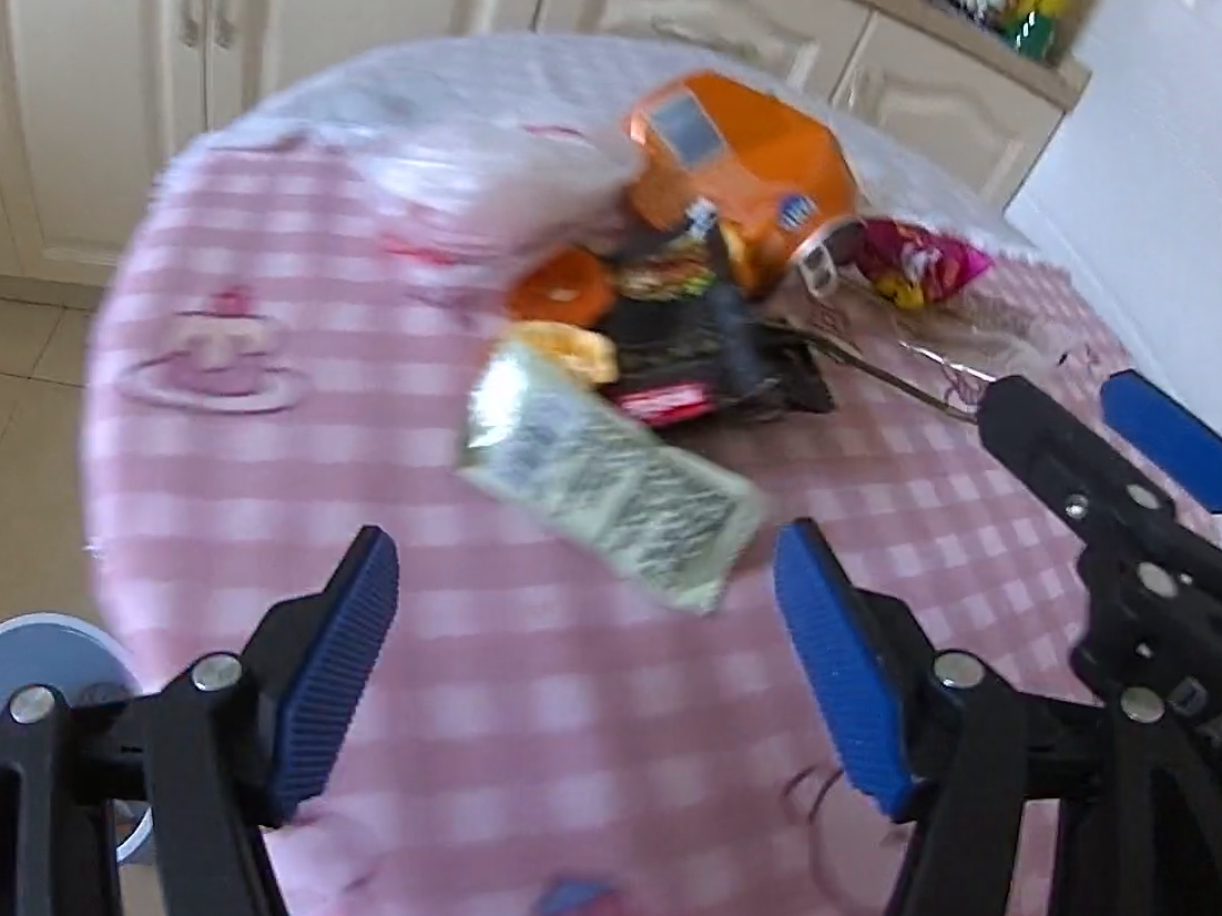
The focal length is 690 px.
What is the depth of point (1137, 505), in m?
0.091
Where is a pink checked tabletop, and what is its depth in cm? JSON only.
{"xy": [468, 728], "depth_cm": 13.2}
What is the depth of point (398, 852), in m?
0.108
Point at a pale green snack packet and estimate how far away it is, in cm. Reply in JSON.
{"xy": [611, 477], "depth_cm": 17.1}
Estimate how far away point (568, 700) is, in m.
0.143
